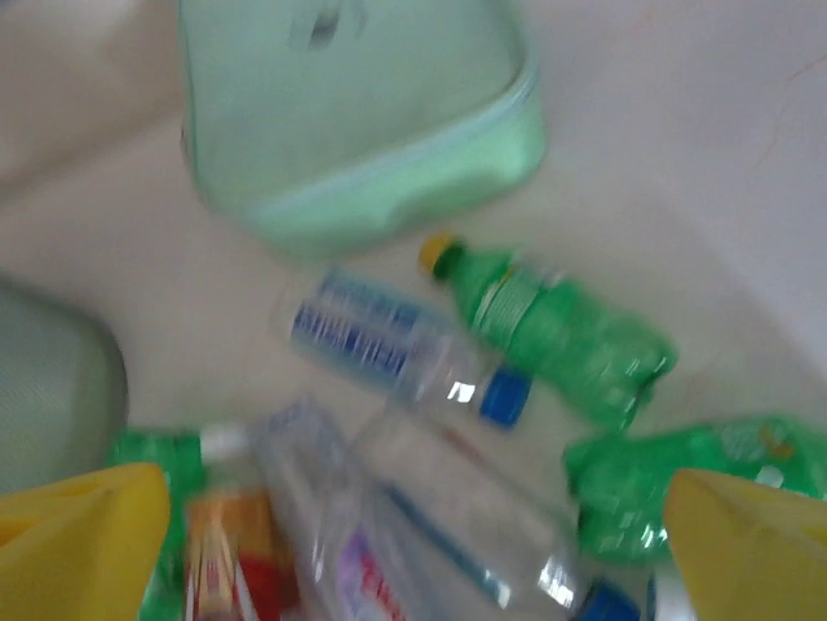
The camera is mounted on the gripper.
On which side, left or right, of the fingers is the green bottle @ 556,324?
Answer: right
How far in front of the end effector tip, along its axis, is the green bottle @ 556,324? Answer in mm. Leave out the unit.
Answer: 166
